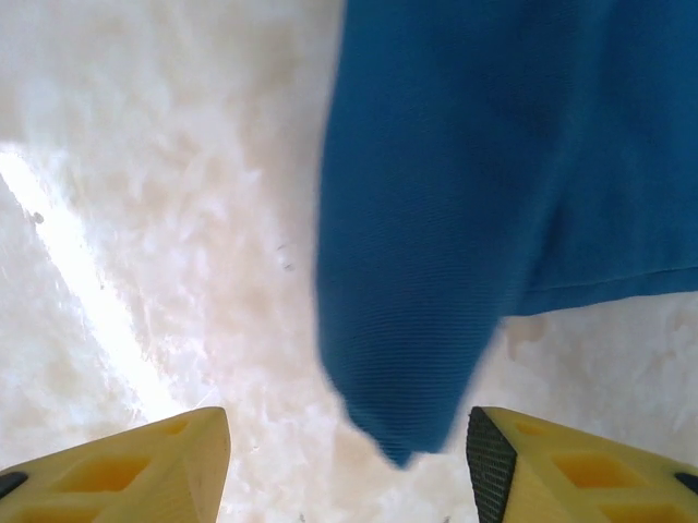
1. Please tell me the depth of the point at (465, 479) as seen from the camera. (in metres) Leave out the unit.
0.243
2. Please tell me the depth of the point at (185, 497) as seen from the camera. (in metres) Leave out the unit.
0.071
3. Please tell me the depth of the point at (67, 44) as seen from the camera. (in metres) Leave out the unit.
0.166
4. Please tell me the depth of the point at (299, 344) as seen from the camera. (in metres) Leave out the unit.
0.208
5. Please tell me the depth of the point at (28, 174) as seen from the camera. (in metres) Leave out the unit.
0.172
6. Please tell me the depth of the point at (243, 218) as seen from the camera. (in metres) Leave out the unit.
0.192
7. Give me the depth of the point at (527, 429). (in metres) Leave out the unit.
0.079
